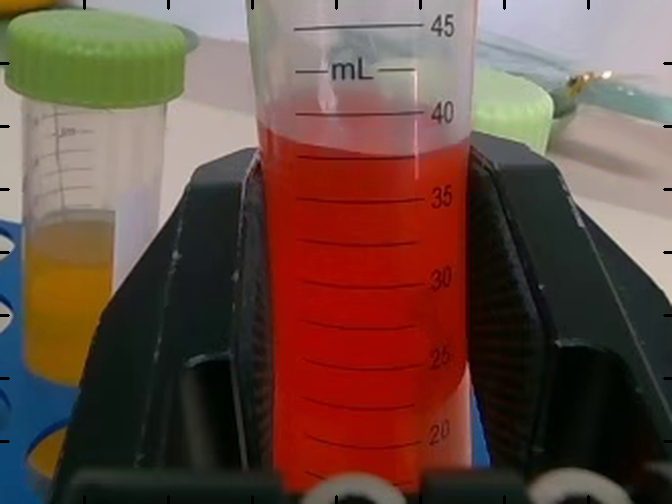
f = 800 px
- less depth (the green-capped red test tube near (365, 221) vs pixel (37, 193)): the green-capped red test tube near (365, 221)
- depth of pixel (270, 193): 3.6 inches
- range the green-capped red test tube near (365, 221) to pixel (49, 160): 3.3 inches
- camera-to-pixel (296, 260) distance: 3.6 inches
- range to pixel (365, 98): 3.3 inches
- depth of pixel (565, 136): 20.7 inches
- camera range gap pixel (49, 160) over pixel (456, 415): 1.8 inches
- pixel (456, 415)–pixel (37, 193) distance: 3.7 inches
